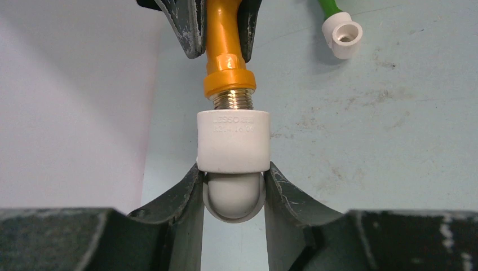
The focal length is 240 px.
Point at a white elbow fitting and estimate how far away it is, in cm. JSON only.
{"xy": [342, 31], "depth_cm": 29.3}
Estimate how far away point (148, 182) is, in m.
0.687
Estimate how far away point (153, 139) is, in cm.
69.0
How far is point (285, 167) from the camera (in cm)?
38.1
